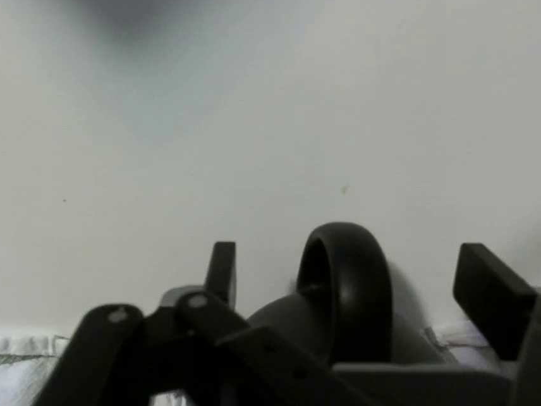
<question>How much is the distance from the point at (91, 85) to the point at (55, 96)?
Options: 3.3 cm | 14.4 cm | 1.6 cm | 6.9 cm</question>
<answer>1.6 cm</answer>
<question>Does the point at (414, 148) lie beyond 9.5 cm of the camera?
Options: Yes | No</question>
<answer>Yes</answer>
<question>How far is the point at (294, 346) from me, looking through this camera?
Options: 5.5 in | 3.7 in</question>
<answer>3.7 in</answer>
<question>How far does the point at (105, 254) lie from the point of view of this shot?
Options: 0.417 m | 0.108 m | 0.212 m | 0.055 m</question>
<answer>0.212 m</answer>
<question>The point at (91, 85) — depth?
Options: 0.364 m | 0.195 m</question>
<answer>0.195 m</answer>
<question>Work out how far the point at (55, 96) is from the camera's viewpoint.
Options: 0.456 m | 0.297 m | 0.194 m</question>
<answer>0.194 m</answer>
